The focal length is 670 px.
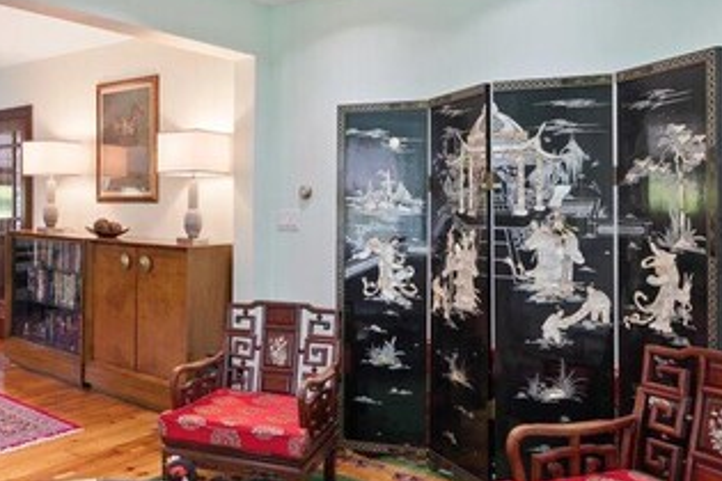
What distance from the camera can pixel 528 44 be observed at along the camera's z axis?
355 centimetres

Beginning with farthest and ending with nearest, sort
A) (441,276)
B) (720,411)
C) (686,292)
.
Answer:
(441,276), (686,292), (720,411)

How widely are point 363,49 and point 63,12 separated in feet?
5.70

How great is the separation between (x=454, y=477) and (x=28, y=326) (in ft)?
11.6

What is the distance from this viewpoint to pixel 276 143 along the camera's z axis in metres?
4.30

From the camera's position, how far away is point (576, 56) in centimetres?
344

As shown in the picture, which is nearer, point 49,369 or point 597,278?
point 597,278

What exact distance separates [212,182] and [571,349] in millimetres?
2535

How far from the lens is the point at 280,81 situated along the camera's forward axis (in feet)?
14.0

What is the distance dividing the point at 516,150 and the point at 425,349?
1.20 metres

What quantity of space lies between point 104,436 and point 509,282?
7.85 ft

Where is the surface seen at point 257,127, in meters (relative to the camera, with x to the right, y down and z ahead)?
(-0.67, -0.73, 4.21)

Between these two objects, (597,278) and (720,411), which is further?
(597,278)

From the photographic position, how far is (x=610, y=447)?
2.74 m

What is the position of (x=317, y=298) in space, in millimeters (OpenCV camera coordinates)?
(-292, 349, 4167)

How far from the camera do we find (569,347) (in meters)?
3.33

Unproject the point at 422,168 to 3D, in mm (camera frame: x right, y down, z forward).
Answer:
(310, -407, 3828)

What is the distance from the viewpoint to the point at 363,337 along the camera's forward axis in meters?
3.95

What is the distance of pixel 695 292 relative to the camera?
10.1 feet

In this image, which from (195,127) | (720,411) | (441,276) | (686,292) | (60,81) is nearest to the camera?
(720,411)

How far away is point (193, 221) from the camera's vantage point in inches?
172

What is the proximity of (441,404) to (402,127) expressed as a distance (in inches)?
59.5

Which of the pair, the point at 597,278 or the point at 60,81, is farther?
the point at 60,81
